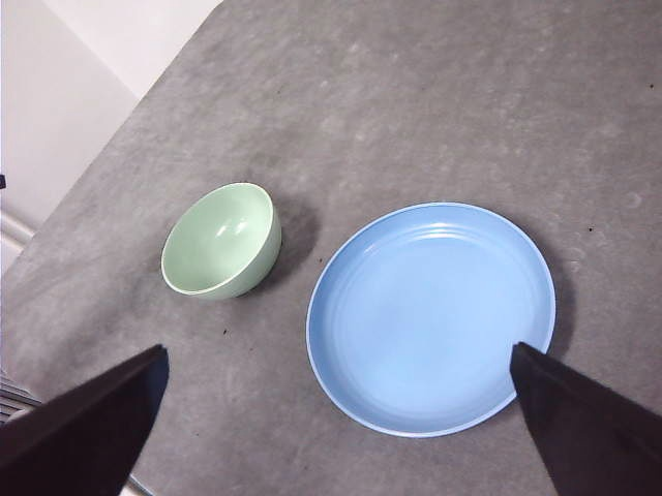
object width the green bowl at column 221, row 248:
134 mm
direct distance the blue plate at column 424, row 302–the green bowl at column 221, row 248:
265 mm
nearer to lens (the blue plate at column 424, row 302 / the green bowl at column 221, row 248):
The blue plate
